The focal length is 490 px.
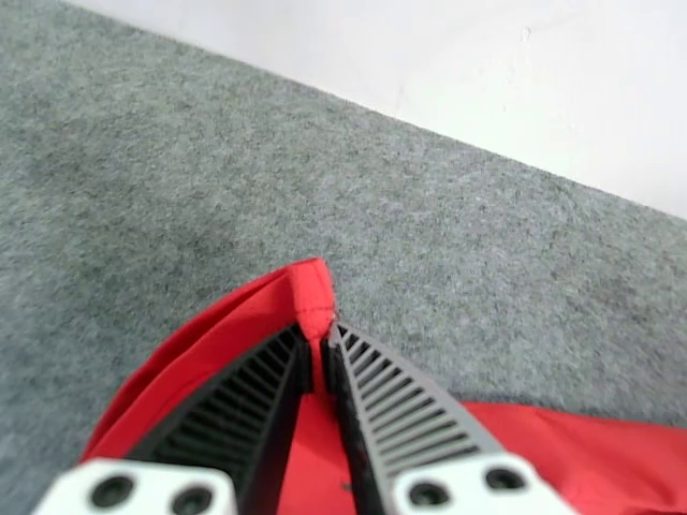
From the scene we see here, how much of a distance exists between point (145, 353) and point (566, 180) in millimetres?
191

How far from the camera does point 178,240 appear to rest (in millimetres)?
186

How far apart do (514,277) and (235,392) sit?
0.136 metres

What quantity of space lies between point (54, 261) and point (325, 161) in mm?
110

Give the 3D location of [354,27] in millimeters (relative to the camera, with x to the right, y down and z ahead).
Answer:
(10, -112, 242)

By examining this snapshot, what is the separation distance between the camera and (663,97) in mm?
251

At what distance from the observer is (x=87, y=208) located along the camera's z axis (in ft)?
0.611

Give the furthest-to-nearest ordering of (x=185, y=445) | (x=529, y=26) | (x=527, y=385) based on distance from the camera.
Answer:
(x=529, y=26) > (x=527, y=385) > (x=185, y=445)

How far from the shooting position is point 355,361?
0.115 metres

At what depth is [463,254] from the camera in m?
0.198

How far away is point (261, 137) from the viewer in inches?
8.25

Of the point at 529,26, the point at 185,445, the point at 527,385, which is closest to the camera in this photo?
the point at 185,445

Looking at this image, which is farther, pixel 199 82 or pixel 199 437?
pixel 199 82

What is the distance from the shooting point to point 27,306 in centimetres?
16.7

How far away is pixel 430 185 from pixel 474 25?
10.1 cm

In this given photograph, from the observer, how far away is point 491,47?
24.8cm

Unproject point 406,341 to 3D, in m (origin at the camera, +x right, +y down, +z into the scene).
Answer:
(0.026, 0.033, 0.180)

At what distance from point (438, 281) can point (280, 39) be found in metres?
0.138

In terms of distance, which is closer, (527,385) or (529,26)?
(527,385)

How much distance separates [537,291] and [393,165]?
7.9cm

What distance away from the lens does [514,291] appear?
0.195 metres

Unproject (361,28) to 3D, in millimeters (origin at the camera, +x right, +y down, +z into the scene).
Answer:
(13, -111, 242)

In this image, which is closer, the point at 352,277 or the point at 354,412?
the point at 354,412
